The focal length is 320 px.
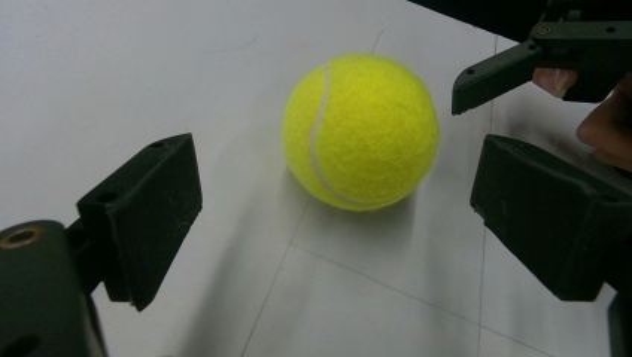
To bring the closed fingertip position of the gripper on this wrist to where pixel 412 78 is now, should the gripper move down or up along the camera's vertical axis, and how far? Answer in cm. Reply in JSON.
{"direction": "up", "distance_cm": 3.4}

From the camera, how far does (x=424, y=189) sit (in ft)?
0.58

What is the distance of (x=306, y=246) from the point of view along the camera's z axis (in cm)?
14.6

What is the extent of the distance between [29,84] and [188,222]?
0.461 ft

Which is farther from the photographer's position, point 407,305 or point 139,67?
point 139,67

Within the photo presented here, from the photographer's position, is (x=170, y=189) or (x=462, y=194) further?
(x=462, y=194)

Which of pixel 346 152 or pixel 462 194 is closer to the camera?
pixel 346 152

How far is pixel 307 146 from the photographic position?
121 mm

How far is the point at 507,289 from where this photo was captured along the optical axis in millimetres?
157

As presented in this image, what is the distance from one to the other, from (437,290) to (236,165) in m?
0.11

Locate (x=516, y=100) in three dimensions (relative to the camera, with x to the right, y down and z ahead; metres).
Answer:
(0.150, -0.059, 0.241)

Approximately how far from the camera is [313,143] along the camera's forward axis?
0.12m

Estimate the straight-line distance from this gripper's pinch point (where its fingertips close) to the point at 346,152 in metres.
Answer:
0.01

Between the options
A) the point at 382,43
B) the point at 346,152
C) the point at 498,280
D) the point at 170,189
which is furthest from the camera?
the point at 382,43

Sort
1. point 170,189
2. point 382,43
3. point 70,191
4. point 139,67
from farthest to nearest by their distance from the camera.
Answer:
1. point 382,43
2. point 139,67
3. point 70,191
4. point 170,189

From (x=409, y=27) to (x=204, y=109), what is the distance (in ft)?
0.61

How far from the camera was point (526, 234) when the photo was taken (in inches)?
2.96

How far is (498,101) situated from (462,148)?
6.5 centimetres

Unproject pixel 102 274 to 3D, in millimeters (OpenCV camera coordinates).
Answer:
(-43, 19, 65)

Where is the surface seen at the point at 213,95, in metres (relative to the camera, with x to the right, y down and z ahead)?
(-0.057, -0.046, 0.181)

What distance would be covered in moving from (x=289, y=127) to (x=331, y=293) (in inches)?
2.84

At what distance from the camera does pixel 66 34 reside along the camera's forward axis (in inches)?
7.13

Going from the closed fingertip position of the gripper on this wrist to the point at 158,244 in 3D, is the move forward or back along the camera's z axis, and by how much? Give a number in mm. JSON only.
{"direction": "back", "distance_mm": 33}

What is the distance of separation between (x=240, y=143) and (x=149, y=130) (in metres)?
0.04

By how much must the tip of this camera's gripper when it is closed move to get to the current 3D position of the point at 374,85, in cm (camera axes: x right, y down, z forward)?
(1.6, -2.8, 0.7)

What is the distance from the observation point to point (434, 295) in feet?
0.48

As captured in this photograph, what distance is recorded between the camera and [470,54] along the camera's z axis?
0.26 metres
